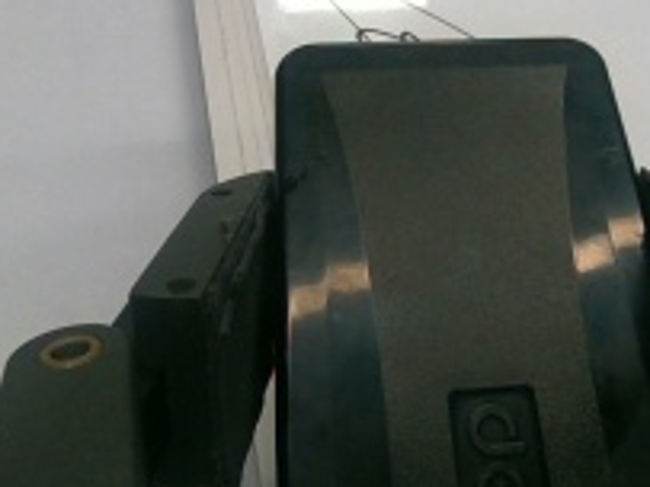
How far into the scene is the black eraser at pixel (x=459, y=325), counting from the camera? -> 0.082 m
Give the 3D distance separating the spot at (x=315, y=261) and the spot at (x=510, y=184). -> 0.028 m
The spot at (x=369, y=334) to the black eraser at pixel (x=459, y=325), how far? -> 0.011 m
What's the range from the camera to the spot at (x=308, y=462)? -> 0.076 m
How far into the scene is the spot at (x=497, y=52), counting from the camera? -> 0.100 m
What's the distance from my viewpoint to the spot at (x=363, y=392)? -> 0.079 m
How far from the camera would you say the spot at (x=571, y=405) is? -> 0.077 m
How far back from the lens is the spot at (x=510, y=184)? -> 0.090 m
